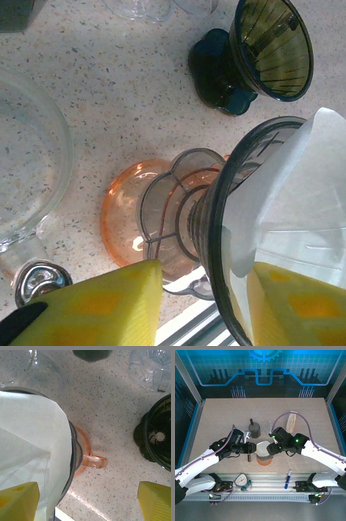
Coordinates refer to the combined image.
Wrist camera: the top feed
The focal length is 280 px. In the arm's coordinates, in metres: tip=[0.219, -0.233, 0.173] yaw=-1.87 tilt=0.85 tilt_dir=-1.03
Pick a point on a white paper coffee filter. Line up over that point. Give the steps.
White paper coffee filter: at (316, 195)
Spot straight below the gripper: (82, 235)
Gap right in the picture ~ 0.068 m
Gap up in the picture ~ 0.028 m
Picture right, in the arm's axes = (cos(yaw), sin(yaw)) = (cos(-1.87), sin(-1.87)) = (-0.295, -0.956)
Picture up, in the arm's axes = (-sin(yaw), cos(yaw)) = (0.956, -0.295)
Move = gap right * picture right + gap up * picture up = 0.068 * (-0.295, -0.956) + 0.028 * (0.956, -0.295) = (0.007, -0.073) m
Goal = tip + move = (0.219, -0.233) + (0.007, -0.073) = (0.226, -0.306) m
Length of the move = sqrt(0.007**2 + (-0.073)**2) = 0.073 m
Lined up before moving (within 0.02 m)? 0.073 >= 0.02, so no
